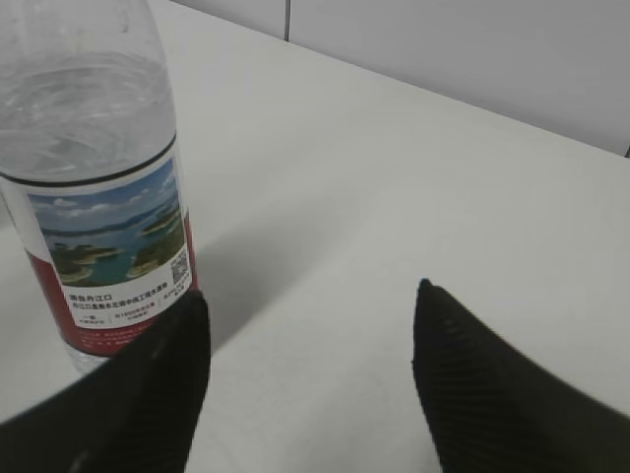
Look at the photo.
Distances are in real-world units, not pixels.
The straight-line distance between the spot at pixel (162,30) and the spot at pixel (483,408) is 0.640 m.
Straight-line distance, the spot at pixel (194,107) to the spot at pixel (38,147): 0.326 m.
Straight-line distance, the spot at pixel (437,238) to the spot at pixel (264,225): 0.120 m.
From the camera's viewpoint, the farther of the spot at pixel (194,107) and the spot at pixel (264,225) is the spot at pixel (194,107).
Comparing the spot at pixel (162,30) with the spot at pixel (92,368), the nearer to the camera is the spot at pixel (92,368).
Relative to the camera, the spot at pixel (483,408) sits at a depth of 0.078 m.
